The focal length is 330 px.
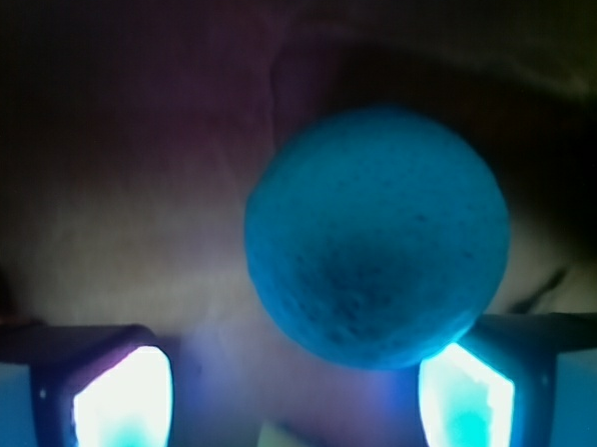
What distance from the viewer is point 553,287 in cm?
9.3

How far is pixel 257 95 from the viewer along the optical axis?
0.084 m

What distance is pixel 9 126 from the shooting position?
0.263ft

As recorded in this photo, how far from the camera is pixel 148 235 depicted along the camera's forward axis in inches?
3.52

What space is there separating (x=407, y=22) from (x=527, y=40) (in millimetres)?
31

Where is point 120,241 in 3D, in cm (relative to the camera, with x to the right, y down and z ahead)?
(-5.0, 0.5, 8.9)

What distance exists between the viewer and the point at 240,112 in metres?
0.085

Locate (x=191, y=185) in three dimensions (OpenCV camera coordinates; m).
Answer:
(-0.029, -0.010, 0.088)

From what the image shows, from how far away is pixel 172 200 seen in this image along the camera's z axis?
0.088 meters

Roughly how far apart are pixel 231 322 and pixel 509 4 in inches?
4.34

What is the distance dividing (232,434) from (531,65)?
5.30 inches

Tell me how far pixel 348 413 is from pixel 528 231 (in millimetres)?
74

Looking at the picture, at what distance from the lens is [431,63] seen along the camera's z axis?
0.081 m

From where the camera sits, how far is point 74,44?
0.078m

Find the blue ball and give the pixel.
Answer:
[375, 236]
